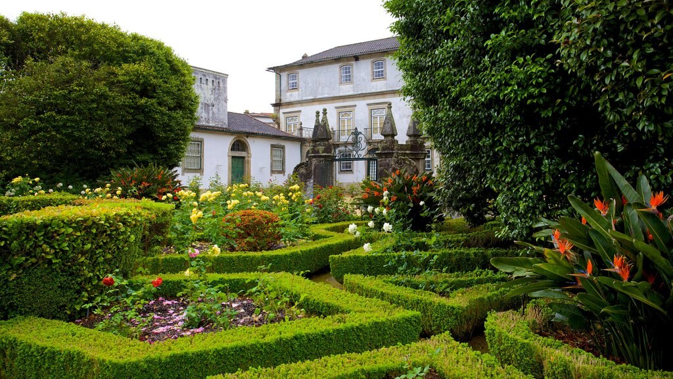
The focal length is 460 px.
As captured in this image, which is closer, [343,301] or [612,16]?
[612,16]

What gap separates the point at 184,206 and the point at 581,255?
20.0ft

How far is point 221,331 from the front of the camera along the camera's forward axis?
11.0 ft

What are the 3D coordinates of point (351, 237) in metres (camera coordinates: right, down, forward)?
(0.25, 0.80, 7.73)

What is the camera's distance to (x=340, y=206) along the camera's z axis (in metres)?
10.9

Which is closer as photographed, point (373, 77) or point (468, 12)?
point (468, 12)

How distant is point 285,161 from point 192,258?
24518mm

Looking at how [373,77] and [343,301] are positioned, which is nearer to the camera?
[343,301]

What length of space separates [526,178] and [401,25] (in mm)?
3007

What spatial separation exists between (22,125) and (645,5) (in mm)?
14420

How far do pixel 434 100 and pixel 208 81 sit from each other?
2215cm

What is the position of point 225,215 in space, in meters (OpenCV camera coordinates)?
(-1.91, 0.44, 7.89)

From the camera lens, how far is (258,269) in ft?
17.9

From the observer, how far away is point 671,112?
3.31 meters

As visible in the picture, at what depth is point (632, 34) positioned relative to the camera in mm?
3334

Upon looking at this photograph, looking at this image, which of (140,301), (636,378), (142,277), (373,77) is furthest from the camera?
(373,77)

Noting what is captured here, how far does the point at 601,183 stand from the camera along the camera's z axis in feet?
10.8

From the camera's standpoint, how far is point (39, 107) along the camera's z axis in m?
13.0

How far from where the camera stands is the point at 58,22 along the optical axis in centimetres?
1507

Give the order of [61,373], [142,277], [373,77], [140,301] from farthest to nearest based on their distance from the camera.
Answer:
[373,77] > [142,277] > [140,301] > [61,373]

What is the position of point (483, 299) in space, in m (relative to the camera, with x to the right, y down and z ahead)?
(1.33, 0.99, 4.18)

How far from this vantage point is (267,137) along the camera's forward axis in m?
27.9

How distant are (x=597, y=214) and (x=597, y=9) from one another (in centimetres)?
157
